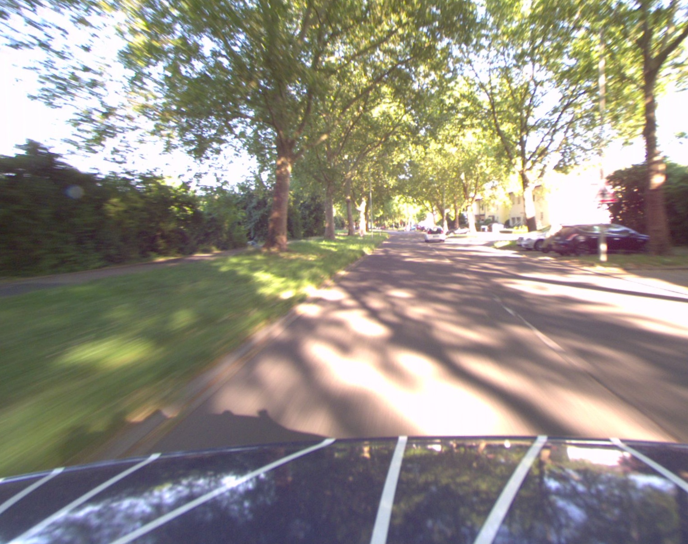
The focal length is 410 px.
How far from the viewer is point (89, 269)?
16.0 meters

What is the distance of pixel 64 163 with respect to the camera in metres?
16.5

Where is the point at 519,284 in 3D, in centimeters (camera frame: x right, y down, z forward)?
(467, 33, 1034)

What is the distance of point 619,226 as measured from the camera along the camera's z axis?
79.4 feet

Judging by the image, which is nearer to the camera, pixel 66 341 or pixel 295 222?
pixel 66 341

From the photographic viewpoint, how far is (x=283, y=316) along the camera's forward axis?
309 inches

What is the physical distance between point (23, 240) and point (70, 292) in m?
6.75

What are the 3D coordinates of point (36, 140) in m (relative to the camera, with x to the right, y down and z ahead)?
(-10.75, -4.82, 16.14)

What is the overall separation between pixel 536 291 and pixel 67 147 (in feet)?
55.5

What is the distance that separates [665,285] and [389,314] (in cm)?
706

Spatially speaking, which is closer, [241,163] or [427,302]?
[427,302]

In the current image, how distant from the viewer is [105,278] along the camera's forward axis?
13.7 meters

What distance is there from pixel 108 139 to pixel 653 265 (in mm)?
20397

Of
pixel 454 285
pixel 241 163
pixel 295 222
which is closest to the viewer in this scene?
pixel 454 285

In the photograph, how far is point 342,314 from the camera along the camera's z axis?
8002 millimetres

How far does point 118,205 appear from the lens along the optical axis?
18372 mm

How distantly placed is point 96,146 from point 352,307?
17169 millimetres

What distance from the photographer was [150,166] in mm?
19307

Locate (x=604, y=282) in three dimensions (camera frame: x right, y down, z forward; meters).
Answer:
(6.89, 0.31, 10.01)

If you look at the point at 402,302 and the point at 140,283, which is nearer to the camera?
the point at 402,302

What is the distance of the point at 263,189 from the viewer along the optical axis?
142 ft

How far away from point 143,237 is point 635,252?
24.1 m

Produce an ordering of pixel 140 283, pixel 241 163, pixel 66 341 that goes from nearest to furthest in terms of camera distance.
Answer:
pixel 66 341, pixel 140 283, pixel 241 163
